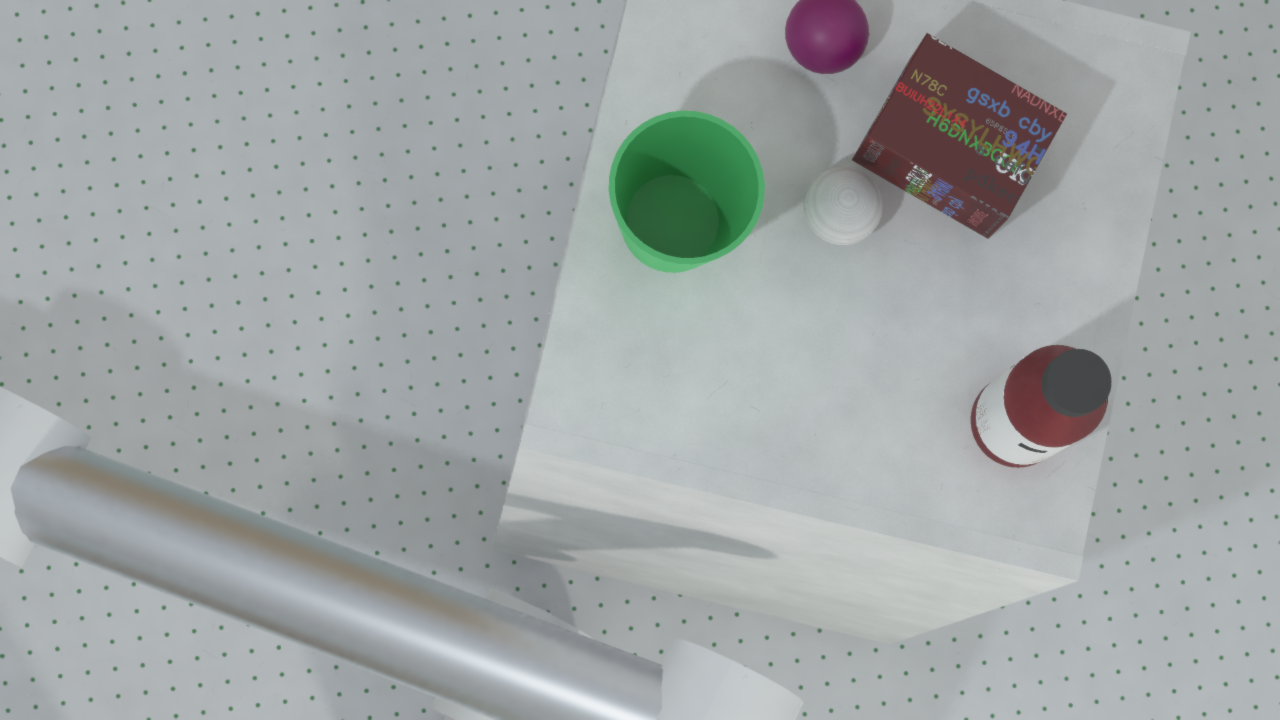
Input: Depth estimate for the bottle at (x=1041, y=405), please.
A: 4.4 ft
B: 2.8 ft
Output: A
Input: How far away does the spot at pixel (x=826, y=625) sit from the point where this was shot?
A: 10.3 ft
B: 6.6 ft
Output: B
Input: Estimate the camera's range to the ball at (x=827, y=34).
A: 6.9 ft
B: 4.7 ft
Output: B
Input: Is it the case that the cup at (x=685, y=190) is closer to the camera than the spot at pixel (x=192, y=17)?
A: No
B: Yes
Output: B
Input: quick q: the box at (x=959, y=136) farther from cam than the spot at pixel (x=905, y=630)?
A: Yes
B: No
Output: B
Input: Quick one: depth of the spot at pixel (x=807, y=182)?
A: 6.9 ft
B: 9.9 ft
C: 4.8 ft
D: 14.1 ft
Output: C
Input: I wonder if the spot at pixel (x=744, y=77) is further away from the camera than the spot at pixel (x=643, y=544).
A: Yes
B: No
Output: B
Input: How far away from the viewer does the spot at pixel (x=808, y=618) sit?
A: 4.2 ft
B: 6.5 ft
C: 2.8 ft
D: 10.1 ft
Output: B
